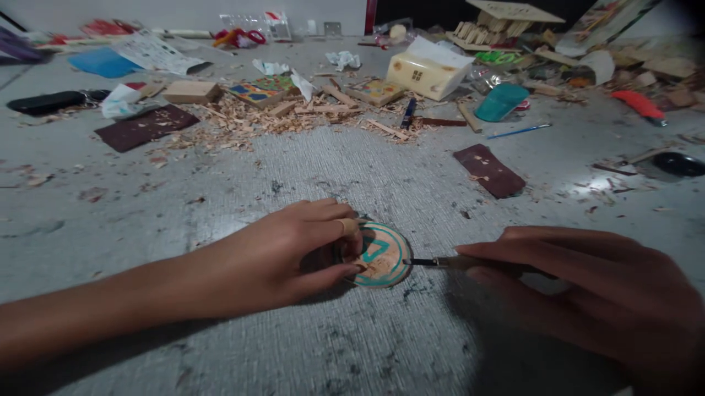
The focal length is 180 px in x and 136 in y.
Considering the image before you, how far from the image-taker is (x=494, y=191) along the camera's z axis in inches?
9.70

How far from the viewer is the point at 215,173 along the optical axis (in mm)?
237

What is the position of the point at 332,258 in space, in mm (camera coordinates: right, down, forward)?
(-27, 81, 172)

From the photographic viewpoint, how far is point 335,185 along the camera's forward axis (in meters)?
0.24

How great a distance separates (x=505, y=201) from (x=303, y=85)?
414 mm

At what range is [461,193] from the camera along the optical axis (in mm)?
245

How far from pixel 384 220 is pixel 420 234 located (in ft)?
0.15

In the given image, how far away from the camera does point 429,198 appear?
0.24m

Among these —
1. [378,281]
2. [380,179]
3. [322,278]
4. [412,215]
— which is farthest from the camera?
[380,179]

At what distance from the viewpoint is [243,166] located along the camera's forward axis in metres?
0.25

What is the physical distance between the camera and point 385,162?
26.7 cm

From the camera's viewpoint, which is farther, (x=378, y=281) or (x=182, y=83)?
(x=182, y=83)

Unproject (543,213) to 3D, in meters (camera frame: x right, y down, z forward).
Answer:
(0.243, 0.032, 0.238)

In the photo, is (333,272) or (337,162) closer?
(333,272)

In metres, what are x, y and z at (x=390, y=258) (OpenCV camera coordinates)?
(0.029, 0.083, 0.177)

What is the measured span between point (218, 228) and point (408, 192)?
23.1 centimetres

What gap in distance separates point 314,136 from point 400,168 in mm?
156

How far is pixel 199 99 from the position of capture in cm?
30.3

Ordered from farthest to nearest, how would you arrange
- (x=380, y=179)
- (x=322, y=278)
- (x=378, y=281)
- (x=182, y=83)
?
(x=182, y=83), (x=380, y=179), (x=378, y=281), (x=322, y=278)

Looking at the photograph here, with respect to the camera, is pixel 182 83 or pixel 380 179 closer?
pixel 380 179

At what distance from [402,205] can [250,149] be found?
0.24 metres

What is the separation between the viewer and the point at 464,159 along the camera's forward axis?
0.911 feet

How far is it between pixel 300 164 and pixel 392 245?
0.618 ft
